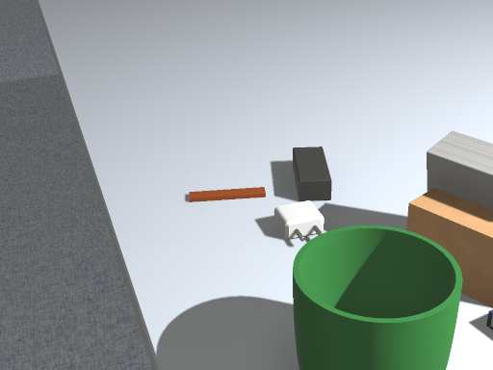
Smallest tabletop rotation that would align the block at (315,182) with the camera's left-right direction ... 89 deg
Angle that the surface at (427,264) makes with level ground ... 89 deg
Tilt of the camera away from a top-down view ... 62 deg
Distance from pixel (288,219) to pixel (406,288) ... 16.7 cm
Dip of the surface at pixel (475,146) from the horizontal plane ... 11 deg
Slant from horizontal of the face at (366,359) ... 88 deg
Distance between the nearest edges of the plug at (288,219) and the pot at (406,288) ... 11.3 cm
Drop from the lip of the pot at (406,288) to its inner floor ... 8.4 cm
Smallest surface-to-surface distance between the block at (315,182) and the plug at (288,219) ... 3.1 cm
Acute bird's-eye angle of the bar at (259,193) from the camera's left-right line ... 5 deg
